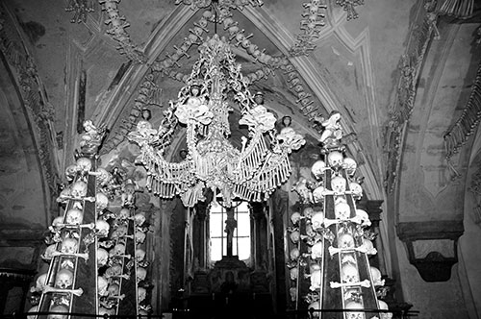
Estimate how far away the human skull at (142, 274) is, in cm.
550.2
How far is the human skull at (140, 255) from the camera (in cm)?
558.2
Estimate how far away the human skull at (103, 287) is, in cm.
408.2
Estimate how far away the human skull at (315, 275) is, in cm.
419.1
